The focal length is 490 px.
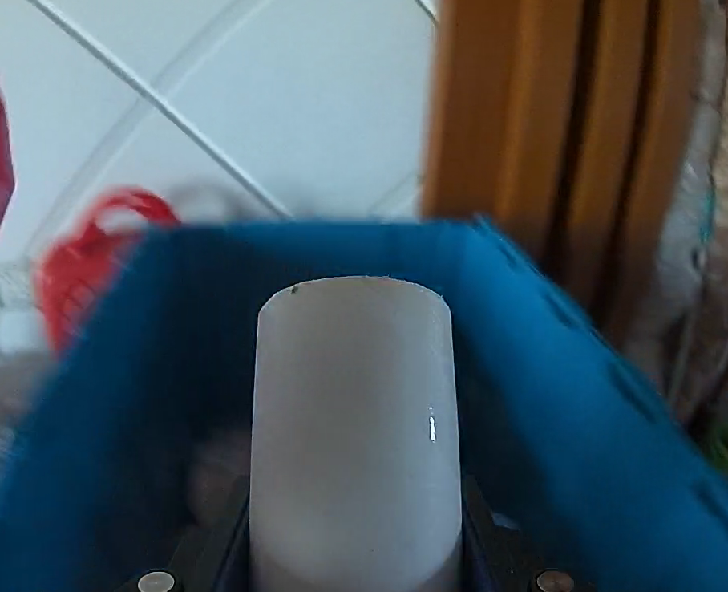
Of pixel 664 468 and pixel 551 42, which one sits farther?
pixel 551 42

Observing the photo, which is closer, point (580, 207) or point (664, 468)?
point (664, 468)

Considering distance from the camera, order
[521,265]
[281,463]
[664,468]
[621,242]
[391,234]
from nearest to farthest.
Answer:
1. [281,463]
2. [664,468]
3. [521,265]
4. [391,234]
5. [621,242]

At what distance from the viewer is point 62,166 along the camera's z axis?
0.67 metres

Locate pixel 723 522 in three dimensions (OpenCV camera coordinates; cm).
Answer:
(19.7, 11.4, 19.4)

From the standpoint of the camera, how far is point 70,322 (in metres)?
0.62

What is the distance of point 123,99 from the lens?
2.161ft

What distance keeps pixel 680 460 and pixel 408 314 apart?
24.1 centimetres

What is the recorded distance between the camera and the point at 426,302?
0.11 m

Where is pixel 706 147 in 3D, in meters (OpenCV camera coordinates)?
(0.688, -0.324, 0.797)

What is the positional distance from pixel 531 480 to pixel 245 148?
0.62 m

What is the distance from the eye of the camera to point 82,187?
69.7 cm

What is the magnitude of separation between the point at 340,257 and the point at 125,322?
265 millimetres

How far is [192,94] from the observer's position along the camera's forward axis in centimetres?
68.7

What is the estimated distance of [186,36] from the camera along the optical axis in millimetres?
644

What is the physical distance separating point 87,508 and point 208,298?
337mm

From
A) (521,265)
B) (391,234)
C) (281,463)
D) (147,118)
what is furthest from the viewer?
(147,118)

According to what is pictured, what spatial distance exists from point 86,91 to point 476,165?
619 millimetres

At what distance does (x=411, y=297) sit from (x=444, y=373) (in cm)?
1.8

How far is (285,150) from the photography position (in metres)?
0.77

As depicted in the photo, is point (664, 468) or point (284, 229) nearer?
point (664, 468)

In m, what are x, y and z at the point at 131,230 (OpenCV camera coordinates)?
(-0.340, -0.104, 0.670)

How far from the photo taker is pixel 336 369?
0.307 feet
